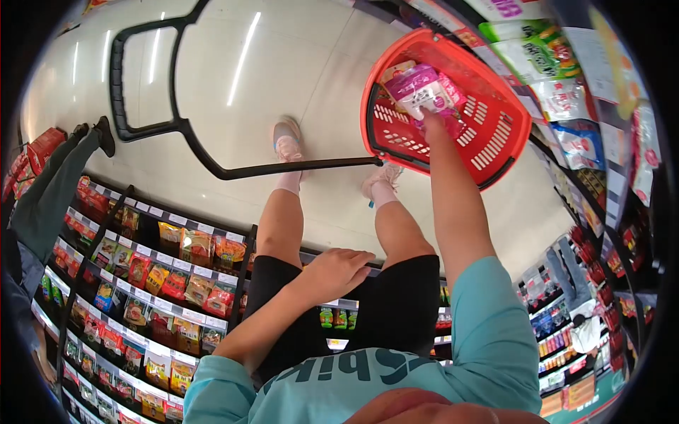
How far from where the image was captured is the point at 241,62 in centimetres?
237.9

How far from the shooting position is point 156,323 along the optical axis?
64.9 centimetres

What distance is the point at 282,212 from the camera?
591 mm

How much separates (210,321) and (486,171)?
1.178 metres

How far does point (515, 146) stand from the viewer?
43.6 cm

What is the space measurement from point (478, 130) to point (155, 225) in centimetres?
158.9

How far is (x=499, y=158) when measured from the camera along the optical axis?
49.9 cm

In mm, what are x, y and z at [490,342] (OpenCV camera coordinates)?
(174, 140, 169)

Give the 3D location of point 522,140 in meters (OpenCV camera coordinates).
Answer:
(0.520, -0.218, 0.407)

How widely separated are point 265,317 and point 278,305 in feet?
0.106

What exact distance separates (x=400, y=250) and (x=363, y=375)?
0.363 meters

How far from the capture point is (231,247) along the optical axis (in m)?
1.067

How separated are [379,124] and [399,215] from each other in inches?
11.32

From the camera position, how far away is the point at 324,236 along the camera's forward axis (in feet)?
4.231

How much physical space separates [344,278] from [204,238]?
3.137 ft

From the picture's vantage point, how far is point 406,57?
504mm

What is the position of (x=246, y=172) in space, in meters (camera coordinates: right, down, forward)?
(-0.137, -0.069, 0.307)

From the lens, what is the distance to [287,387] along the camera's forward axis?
194mm
